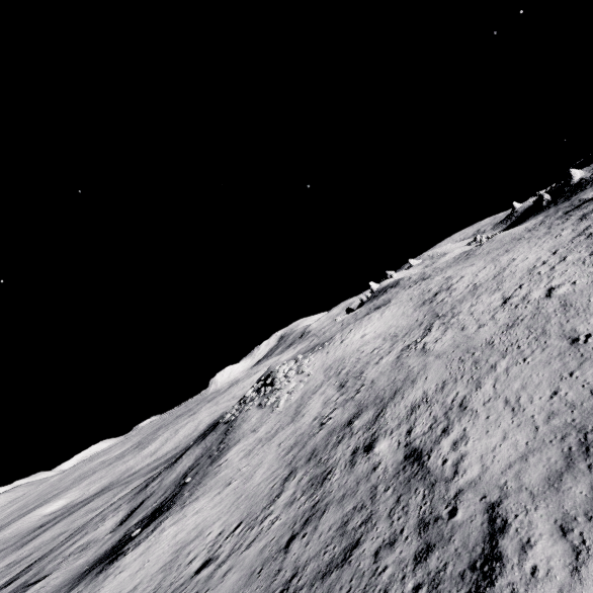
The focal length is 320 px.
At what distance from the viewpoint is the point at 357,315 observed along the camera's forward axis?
57.5 meters

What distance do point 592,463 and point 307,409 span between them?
20.7 m

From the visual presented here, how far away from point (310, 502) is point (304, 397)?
15.4 meters

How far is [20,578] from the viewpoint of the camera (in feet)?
127

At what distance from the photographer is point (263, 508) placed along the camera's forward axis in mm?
18314

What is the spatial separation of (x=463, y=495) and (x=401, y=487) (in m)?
2.80

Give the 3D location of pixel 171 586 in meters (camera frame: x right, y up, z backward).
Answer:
(-6.26, -14.51, -16.36)

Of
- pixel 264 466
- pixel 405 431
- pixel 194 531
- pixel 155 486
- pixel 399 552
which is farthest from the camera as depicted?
pixel 155 486

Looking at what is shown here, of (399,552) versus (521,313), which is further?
(521,313)

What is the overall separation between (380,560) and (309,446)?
11.4 meters

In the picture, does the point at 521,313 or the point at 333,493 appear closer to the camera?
the point at 333,493

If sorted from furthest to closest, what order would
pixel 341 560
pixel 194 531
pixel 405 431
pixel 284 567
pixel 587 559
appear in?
pixel 194 531 > pixel 405 431 > pixel 284 567 > pixel 341 560 > pixel 587 559

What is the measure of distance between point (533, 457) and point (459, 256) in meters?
52.5

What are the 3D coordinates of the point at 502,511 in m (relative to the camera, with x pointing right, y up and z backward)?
(6.31, -6.61, -10.15)

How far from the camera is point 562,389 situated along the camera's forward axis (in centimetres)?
1355

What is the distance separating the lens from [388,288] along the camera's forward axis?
7000 cm

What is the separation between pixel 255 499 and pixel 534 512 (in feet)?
49.6

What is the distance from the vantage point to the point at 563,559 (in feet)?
26.4

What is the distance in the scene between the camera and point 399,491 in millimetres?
13576

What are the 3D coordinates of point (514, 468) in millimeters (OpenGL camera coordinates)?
(7555, -5962, -11443)

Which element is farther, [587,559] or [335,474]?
[335,474]

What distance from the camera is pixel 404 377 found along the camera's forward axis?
23021 mm

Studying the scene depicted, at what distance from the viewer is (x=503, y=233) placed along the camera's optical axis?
52.7m
